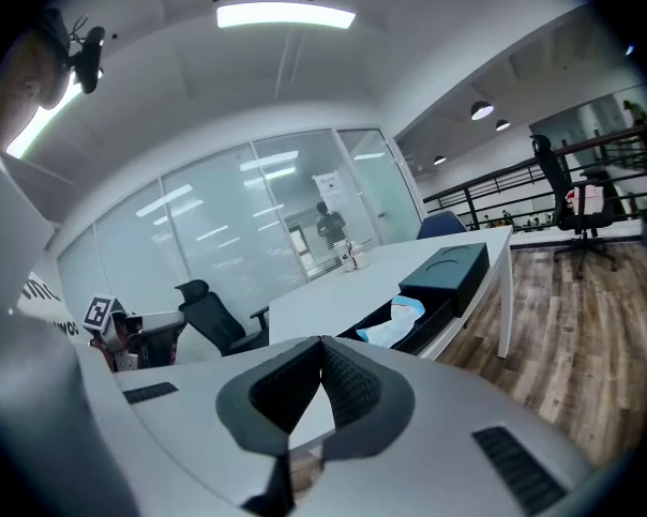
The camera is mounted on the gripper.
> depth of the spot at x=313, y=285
1003 millimetres
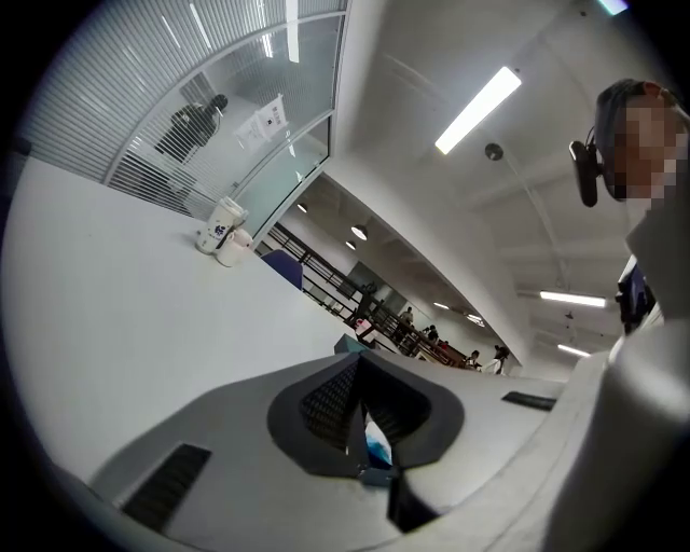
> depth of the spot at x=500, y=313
2998 millimetres
